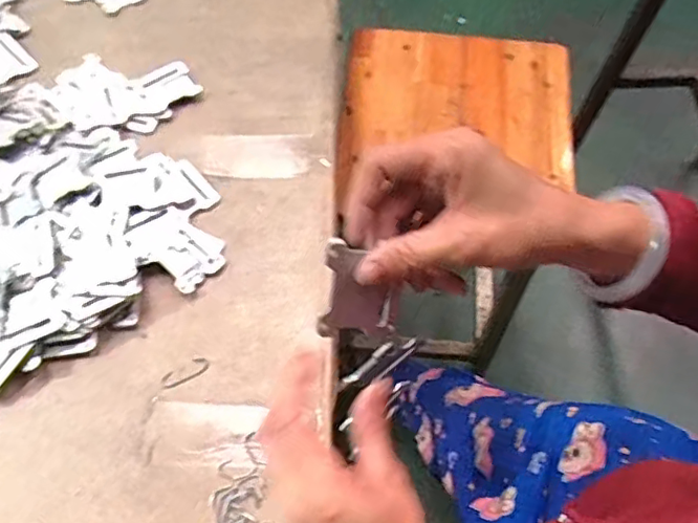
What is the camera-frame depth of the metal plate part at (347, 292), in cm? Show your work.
Edge pixels: (337, 236), (337, 330)
Actual size across the view ≈ 4.7 cm
Size in the image = 330 - 236 = 94 px
Focal length ≈ 610 px
Depth = focal length · actual size / size in the image = 610 · 4.7 / 94 = 30.5 cm
